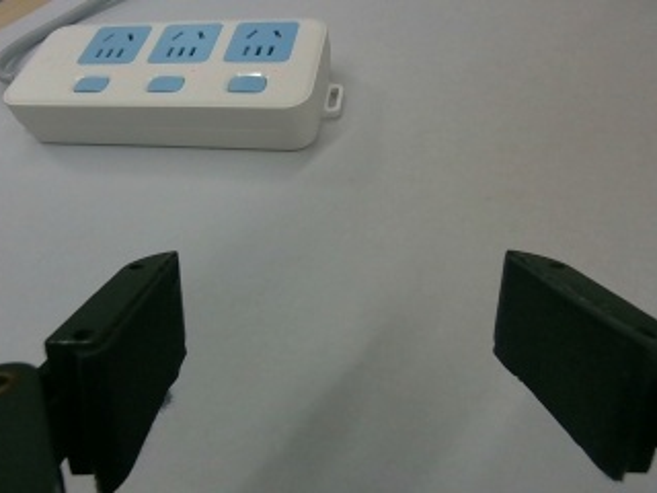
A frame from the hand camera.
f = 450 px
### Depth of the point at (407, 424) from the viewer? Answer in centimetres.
About 15.5 cm.

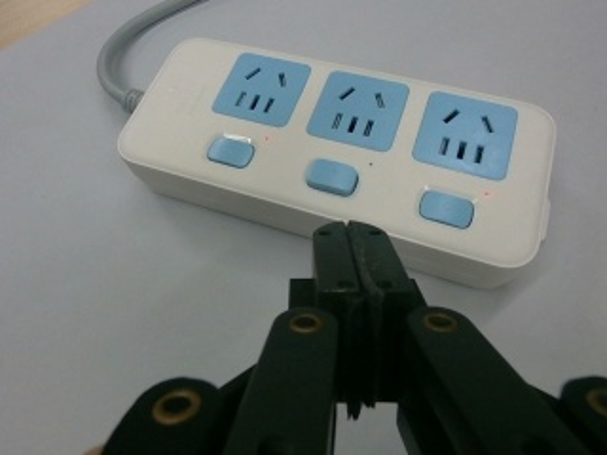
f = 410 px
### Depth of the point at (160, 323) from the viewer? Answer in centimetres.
About 16.8 cm.

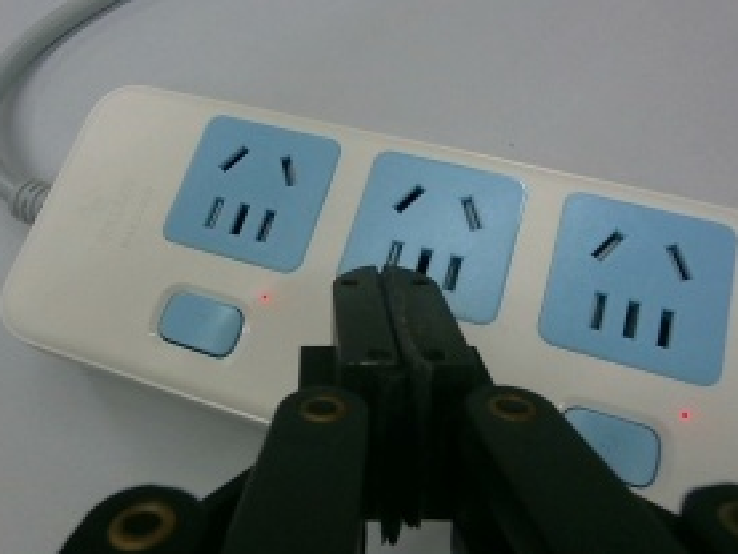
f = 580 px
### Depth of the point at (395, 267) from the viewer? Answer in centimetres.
About 12.1 cm.

